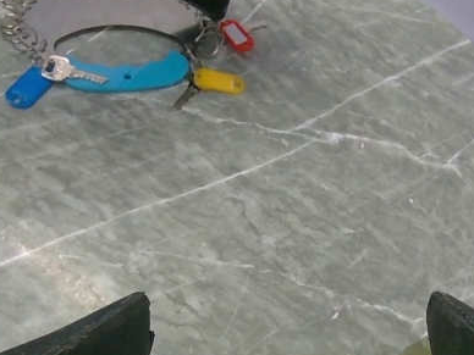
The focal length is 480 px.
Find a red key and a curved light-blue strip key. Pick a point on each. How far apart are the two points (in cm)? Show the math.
Red key: at (237, 35), depth ~ 50.1 cm
Curved light-blue strip key: at (166, 72), depth ~ 45.6 cm
Difference in the image plane ~ 8.2 cm
Depth difference = 50.1 - 45.6 = 4.5 cm
Total distance = sqrt(difference in the image plane**2 + depth difference**2) = sqrt(8.2**2 + 4.5**2) = 9.4 cm
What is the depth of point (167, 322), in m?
0.375
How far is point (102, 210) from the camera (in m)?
0.391
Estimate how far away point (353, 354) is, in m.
0.413
